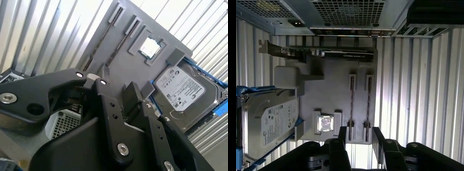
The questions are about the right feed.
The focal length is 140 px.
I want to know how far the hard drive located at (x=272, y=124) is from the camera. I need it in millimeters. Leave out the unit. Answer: 226
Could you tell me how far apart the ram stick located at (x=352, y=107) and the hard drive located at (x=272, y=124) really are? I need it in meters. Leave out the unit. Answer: 0.155
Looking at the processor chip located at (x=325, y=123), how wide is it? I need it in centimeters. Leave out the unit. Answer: 3.5
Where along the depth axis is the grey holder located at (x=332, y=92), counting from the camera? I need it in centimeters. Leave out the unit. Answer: 31.2
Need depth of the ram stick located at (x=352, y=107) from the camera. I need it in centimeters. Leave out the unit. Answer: 30.9
